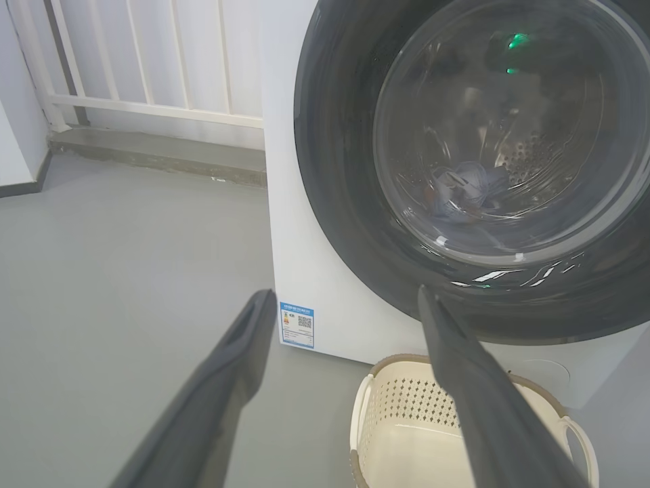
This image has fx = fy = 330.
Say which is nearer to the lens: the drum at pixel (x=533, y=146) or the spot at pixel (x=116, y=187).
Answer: That would be the drum at pixel (x=533, y=146).
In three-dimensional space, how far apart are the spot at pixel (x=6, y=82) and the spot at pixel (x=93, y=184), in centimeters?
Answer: I get 45 centimeters.
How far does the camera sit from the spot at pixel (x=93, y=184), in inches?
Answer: Maybe 56 inches.
